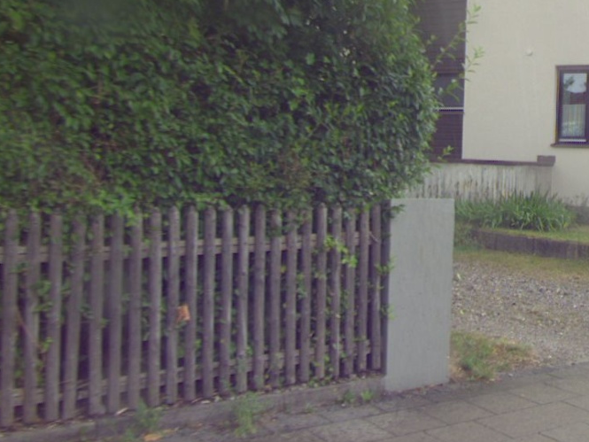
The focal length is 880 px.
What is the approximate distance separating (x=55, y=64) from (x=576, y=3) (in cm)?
1235

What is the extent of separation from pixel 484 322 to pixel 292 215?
275cm

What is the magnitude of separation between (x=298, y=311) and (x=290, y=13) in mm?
1665

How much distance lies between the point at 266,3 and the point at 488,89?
37.9ft

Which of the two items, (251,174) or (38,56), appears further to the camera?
(251,174)

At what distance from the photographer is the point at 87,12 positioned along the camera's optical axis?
15.1ft

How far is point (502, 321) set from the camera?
763 cm

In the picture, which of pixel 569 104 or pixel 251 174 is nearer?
pixel 251 174

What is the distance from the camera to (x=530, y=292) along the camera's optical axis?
898cm

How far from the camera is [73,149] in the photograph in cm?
459

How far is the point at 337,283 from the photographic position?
207 inches

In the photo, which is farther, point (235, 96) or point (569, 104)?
point (569, 104)

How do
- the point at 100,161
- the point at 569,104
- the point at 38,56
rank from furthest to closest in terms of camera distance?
the point at 569,104
the point at 100,161
the point at 38,56

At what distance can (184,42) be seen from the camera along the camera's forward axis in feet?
16.1

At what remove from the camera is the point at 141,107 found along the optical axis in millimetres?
4723

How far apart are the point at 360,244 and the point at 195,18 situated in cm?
157

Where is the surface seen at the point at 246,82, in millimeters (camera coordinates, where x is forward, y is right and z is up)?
(5160, -254, 762)

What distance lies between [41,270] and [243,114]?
1.43m

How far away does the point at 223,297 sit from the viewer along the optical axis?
4.96 m

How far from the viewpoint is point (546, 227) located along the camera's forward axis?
492 inches

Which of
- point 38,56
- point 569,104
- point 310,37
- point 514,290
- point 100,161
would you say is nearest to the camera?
point 38,56

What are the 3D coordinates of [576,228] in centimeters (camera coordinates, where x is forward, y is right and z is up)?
(1254, 415, -11)

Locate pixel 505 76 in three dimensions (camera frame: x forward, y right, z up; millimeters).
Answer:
(15766, 3870, 2567)
